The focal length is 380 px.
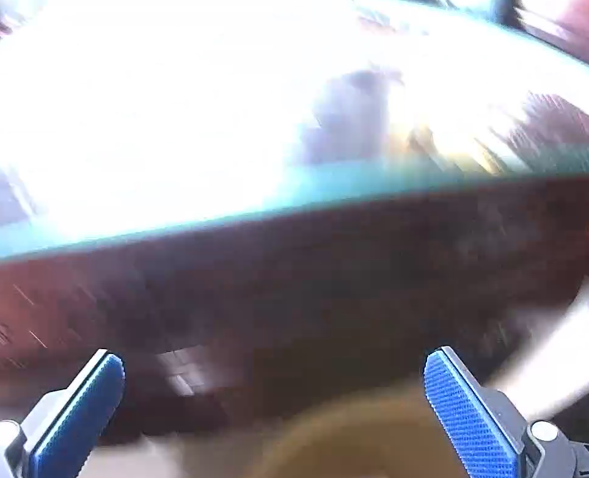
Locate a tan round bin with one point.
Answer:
(267, 469)

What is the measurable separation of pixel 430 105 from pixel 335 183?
13.8 centimetres

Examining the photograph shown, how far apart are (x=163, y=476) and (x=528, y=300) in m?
0.412

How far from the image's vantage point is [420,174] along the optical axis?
0.596 ft

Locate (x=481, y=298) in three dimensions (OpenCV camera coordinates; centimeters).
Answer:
(17.9, 5.5, 32.4)

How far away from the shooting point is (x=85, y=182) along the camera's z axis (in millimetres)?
169

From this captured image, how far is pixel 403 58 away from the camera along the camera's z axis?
0.352 metres

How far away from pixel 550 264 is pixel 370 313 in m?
0.226

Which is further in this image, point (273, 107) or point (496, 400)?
point (273, 107)

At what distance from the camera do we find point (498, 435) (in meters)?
0.068

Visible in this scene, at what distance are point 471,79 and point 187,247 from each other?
1.041ft

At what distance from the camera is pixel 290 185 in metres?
0.168

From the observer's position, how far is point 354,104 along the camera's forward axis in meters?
0.243

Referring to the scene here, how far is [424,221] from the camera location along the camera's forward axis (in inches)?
9.43

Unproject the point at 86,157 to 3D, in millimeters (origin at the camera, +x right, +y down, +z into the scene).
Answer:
(-118, -47, 187)

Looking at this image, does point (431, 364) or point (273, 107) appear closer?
point (431, 364)

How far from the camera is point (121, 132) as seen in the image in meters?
0.208

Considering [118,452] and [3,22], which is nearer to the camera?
[118,452]

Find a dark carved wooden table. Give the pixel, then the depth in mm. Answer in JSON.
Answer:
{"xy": [273, 279], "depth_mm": 235}
